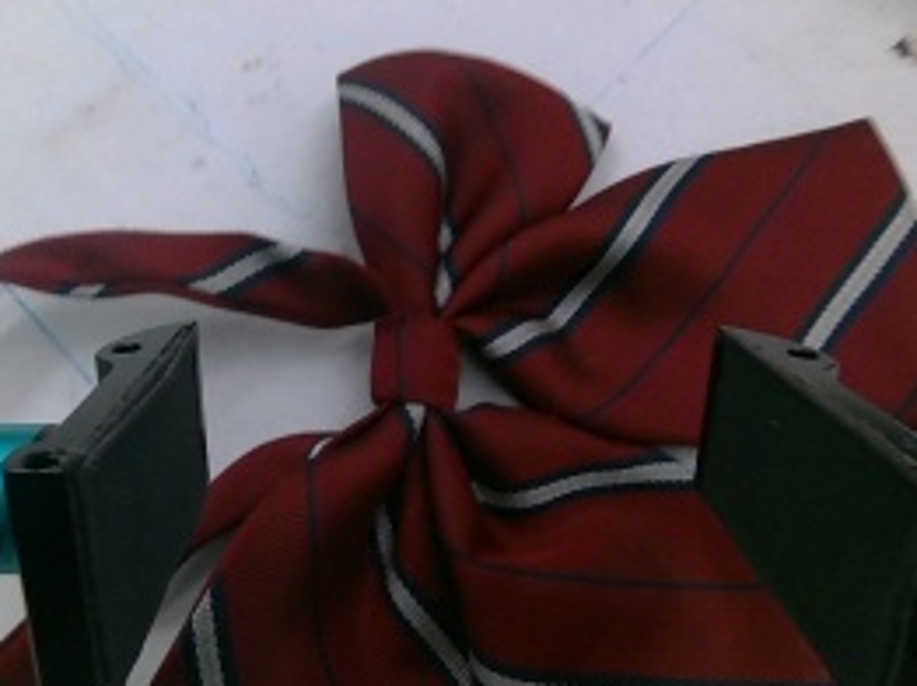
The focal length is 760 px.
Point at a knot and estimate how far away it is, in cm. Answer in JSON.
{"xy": [418, 348], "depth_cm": 13.3}
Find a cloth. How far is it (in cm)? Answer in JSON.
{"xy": [484, 593], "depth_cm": 12.1}
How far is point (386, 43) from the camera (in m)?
0.17
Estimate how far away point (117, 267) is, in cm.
14.1
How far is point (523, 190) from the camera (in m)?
0.14
